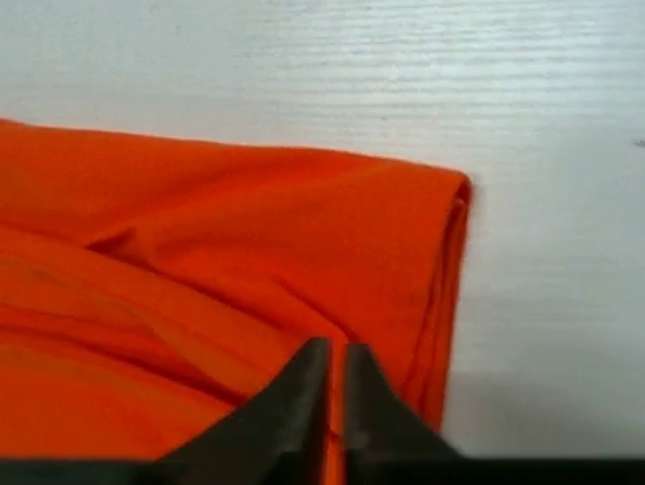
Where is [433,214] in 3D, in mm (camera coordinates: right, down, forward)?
(38, -9, 214)

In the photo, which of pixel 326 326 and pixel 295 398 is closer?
pixel 295 398

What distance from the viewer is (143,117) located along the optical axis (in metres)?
0.26

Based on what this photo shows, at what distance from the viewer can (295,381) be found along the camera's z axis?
0.376 ft

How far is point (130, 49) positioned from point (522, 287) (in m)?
0.18

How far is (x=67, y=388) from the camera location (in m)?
0.28

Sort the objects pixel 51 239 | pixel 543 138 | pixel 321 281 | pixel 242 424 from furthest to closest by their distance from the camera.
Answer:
pixel 51 239 > pixel 321 281 > pixel 543 138 > pixel 242 424

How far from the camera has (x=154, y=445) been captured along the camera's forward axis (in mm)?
265

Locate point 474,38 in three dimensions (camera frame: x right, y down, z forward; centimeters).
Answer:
(5.1, -6.9, 21.6)

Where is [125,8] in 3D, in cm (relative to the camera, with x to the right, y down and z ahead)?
(-7.8, -9.3, 26.5)

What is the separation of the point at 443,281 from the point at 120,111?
5.85 inches

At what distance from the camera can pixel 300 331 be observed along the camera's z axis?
23.2 cm

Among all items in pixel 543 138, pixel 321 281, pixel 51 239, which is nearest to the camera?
pixel 543 138

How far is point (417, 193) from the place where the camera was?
21.7 centimetres

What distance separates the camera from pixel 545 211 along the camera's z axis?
0.21 metres

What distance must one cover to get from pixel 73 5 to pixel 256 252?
0.13m

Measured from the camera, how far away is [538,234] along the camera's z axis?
8.27 inches

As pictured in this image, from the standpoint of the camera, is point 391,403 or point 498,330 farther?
point 498,330

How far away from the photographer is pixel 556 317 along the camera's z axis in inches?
8.23

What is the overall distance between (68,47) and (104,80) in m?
0.02

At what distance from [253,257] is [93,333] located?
3.35 inches
